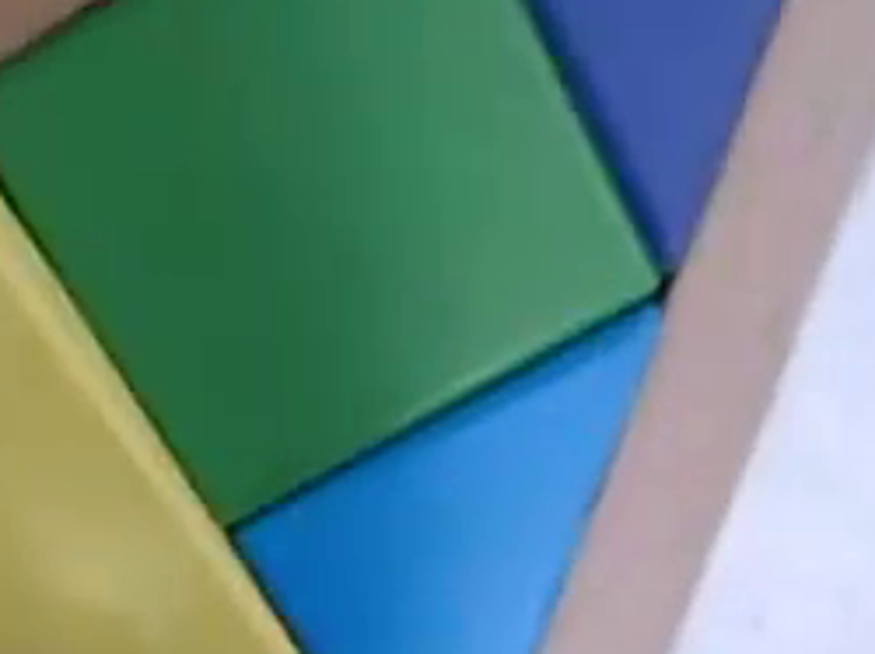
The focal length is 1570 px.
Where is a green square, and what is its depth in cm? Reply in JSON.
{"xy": [299, 166], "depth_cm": 10.5}
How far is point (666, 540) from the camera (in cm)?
11.7
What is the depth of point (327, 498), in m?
0.114
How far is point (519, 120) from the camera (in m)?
0.104
